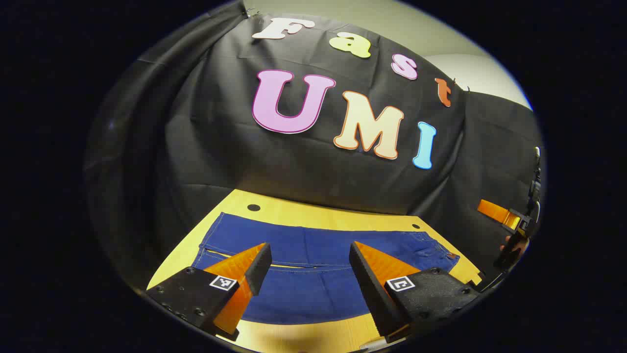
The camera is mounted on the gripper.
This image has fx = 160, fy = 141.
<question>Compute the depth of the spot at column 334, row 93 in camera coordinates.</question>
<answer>503 mm</answer>
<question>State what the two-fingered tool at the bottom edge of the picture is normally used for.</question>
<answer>It is a gripper, used for grasping and moving objects.</answer>
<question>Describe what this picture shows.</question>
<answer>A fisheye view shows a gripper's two black and orange fingers over dark blue fabric on a light wooden table, with colourful letters reading "Fast UMI" on a black cloth backdrop.</answer>
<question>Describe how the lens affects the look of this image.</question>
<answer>The view is a strongly curved fisheye circle surrounded by black borders.</answer>
